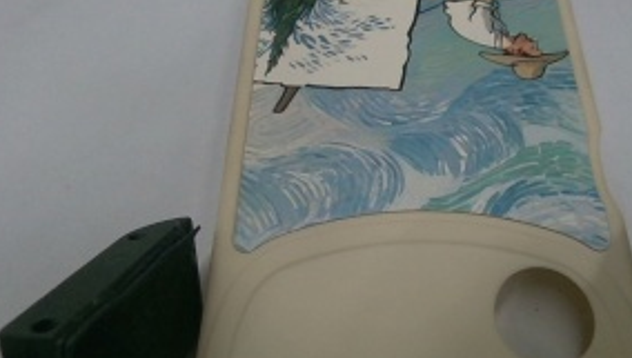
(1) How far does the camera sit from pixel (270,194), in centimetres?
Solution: 8.8 centimetres
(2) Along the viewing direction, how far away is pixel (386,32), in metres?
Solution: 0.104 metres
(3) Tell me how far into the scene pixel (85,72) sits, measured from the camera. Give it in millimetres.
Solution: 133 millimetres
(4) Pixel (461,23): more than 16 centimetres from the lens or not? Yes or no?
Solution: no
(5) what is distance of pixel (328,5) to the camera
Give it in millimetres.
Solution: 115 millimetres
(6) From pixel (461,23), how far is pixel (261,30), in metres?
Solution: 0.048 metres
